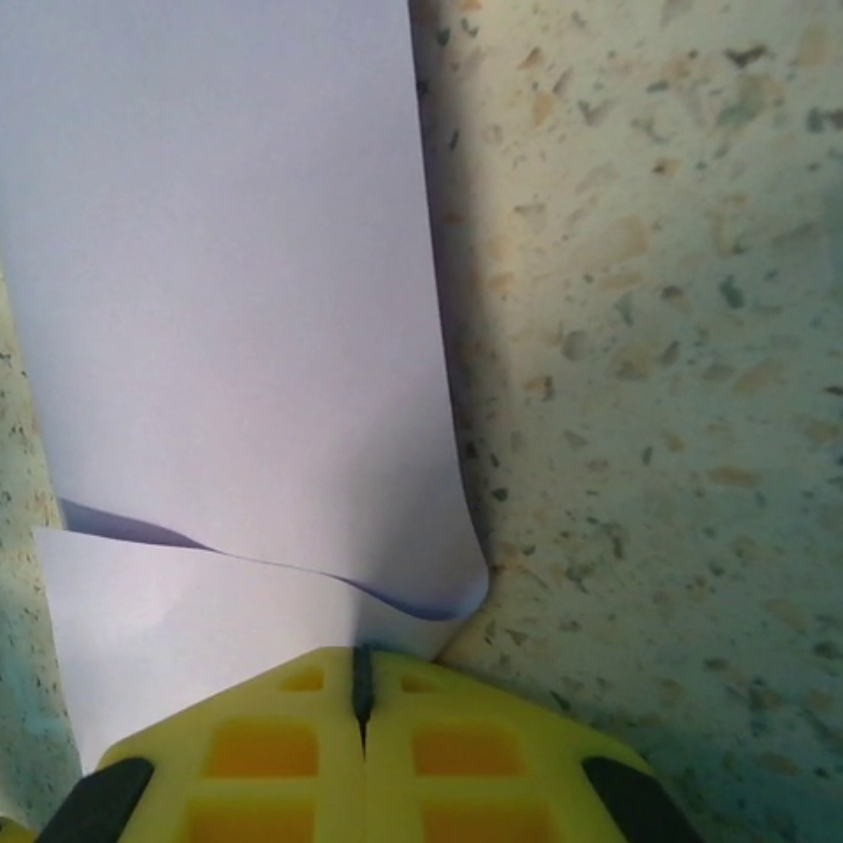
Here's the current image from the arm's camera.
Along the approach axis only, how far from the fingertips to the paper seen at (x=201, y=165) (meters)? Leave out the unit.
0.038

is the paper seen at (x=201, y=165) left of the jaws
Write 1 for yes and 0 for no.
1

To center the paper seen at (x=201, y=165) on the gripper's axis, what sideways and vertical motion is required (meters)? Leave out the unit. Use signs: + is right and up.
[-0.024, 0.062]

